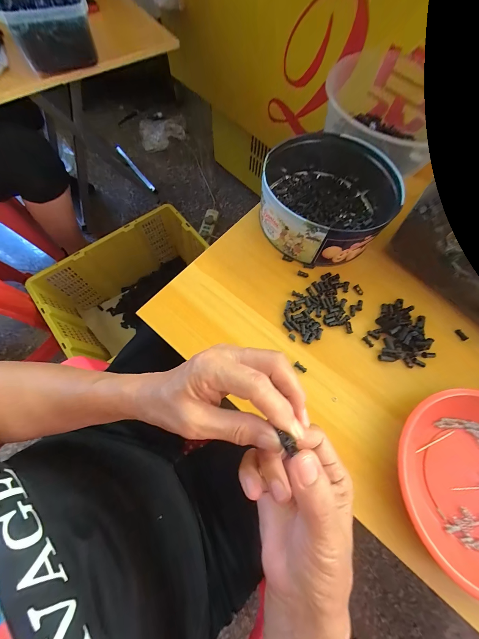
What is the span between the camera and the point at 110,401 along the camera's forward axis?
0.219 meters

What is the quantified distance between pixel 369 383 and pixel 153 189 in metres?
1.091

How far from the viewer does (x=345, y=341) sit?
0.328m

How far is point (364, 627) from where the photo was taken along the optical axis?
616 mm

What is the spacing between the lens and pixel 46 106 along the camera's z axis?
2.208 ft

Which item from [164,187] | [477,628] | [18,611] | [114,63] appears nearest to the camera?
[18,611]

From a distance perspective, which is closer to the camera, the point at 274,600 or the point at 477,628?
the point at 274,600

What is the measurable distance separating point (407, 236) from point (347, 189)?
0.145 meters

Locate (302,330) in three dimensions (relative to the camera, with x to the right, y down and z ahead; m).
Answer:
(0.087, 0.015, 0.326)

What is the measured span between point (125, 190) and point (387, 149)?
1.070m

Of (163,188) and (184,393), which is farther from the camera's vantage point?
(163,188)

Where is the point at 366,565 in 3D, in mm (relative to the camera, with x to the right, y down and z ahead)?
(355, 685, 663)

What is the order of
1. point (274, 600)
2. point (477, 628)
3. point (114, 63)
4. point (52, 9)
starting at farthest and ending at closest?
point (114, 63)
point (52, 9)
point (477, 628)
point (274, 600)

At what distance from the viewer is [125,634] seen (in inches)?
6.85

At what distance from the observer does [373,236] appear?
323 mm

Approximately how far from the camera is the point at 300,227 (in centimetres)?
31.3

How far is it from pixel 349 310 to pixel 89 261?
0.741 m

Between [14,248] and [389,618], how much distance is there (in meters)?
1.814

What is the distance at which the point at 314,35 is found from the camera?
19.44 inches

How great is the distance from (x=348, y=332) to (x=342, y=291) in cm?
6.2

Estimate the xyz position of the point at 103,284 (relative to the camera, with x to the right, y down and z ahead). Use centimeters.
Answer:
(-46.9, -12.1, 81.6)

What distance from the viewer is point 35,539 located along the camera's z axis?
0.163m

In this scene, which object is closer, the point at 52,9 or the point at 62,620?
the point at 62,620
